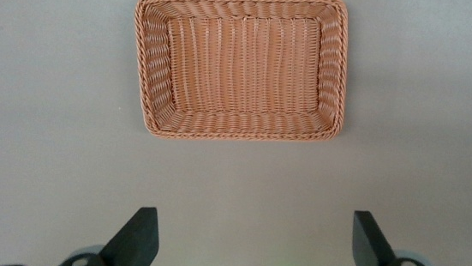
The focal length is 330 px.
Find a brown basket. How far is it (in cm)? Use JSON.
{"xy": [244, 65], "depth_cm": 61.1}
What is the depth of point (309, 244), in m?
0.694
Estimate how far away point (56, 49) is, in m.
0.603
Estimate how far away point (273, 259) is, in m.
0.701
